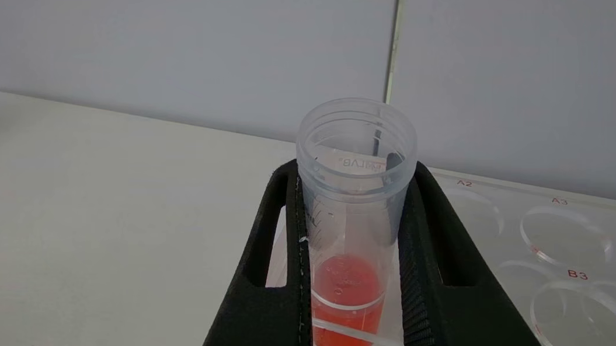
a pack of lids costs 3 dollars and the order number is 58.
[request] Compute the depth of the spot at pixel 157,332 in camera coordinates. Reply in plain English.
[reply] The camera is 0.183 meters from the spot at pixel 157,332.
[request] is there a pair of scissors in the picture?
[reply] no, there isn't
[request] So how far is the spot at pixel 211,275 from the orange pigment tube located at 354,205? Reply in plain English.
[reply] roughly 0.122 meters
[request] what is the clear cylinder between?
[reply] the two black gripper fingers
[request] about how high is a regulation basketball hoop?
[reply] the rim is 10 feet, or about 3 meters, above the floor.
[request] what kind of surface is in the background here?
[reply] it's a plain white surface with a pale wall or panel behind it.
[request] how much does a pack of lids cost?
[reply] 3 dollars
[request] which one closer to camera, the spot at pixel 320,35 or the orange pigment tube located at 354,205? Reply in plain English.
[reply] the orange pigment tube located at 354,205
